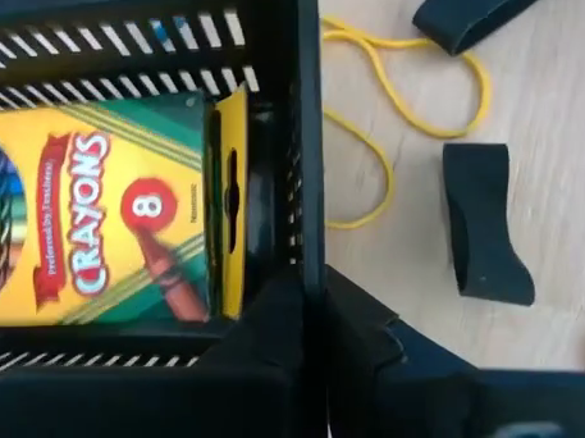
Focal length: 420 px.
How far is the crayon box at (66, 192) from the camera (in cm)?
13.4
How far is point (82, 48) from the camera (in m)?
0.119
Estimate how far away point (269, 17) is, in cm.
10.8
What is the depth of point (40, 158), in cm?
13.2
